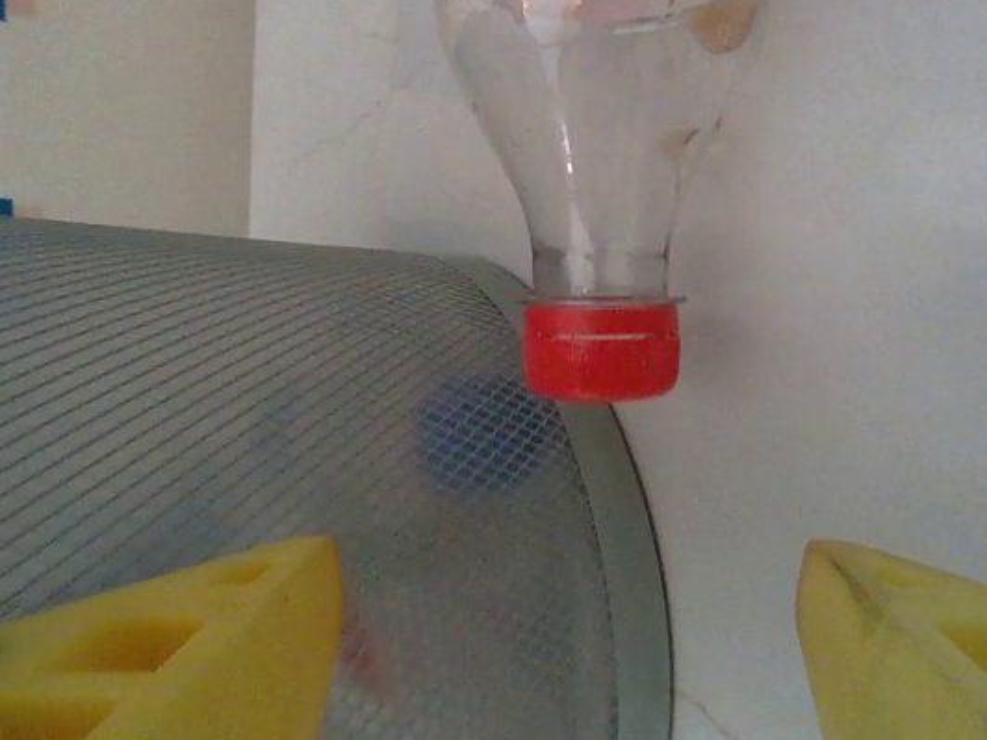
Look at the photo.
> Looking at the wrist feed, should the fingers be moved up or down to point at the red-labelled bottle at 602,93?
up
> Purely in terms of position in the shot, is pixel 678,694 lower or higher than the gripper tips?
lower
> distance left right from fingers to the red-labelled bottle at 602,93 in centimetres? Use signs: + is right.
0.5
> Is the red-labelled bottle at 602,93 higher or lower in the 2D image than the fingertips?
higher
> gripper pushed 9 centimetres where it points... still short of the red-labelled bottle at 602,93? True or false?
false
